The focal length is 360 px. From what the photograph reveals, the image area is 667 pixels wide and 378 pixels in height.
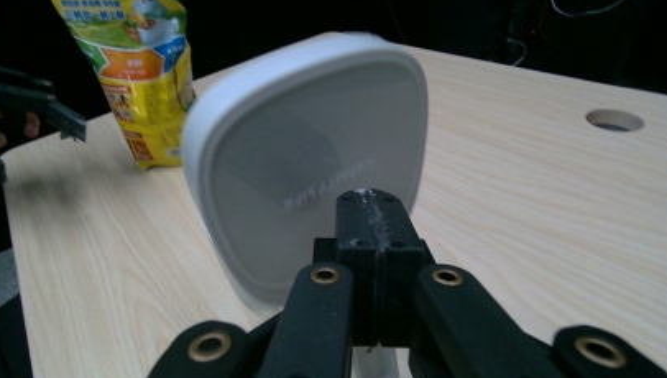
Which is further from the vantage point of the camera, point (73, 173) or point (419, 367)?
point (73, 173)

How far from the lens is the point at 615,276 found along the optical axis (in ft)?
0.748

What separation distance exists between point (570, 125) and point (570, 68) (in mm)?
1219

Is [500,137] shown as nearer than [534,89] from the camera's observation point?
Yes

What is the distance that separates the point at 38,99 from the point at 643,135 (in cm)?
58.6

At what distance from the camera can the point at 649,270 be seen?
22.9 cm

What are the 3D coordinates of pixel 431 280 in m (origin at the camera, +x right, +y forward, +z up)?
(0.019, 0.069, -0.018)

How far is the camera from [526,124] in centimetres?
38.2

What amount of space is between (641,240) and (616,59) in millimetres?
1250

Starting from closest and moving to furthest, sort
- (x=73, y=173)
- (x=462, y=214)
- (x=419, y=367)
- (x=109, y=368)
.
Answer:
(x=419, y=367), (x=109, y=368), (x=462, y=214), (x=73, y=173)

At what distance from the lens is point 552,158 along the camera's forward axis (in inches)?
13.00

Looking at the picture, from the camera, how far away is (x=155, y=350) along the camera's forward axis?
0.224 meters

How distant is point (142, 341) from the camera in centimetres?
23.1

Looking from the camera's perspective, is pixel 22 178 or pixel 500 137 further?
pixel 22 178

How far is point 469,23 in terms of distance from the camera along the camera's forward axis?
147.7 cm

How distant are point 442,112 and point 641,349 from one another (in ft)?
0.961

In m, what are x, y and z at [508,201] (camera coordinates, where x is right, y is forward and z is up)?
(0.144, 0.293, -0.010)

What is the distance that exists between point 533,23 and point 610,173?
1.533 m

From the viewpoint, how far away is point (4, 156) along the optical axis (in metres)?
0.474

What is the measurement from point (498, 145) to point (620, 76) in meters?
1.203

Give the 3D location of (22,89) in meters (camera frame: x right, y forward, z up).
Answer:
(-0.300, 0.339, 0.096)

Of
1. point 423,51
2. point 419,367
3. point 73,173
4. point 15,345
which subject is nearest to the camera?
point 419,367

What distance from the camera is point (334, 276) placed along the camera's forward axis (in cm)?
7.0
